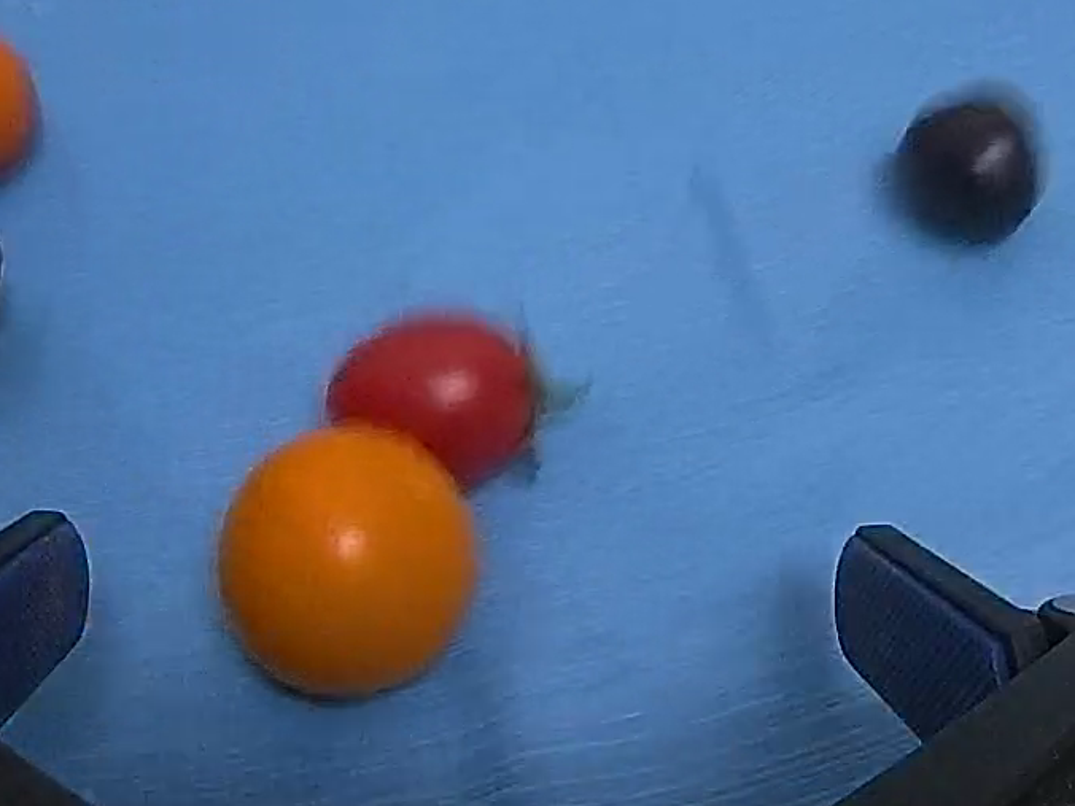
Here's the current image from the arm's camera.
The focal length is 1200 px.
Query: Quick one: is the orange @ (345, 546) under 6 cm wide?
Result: Yes.
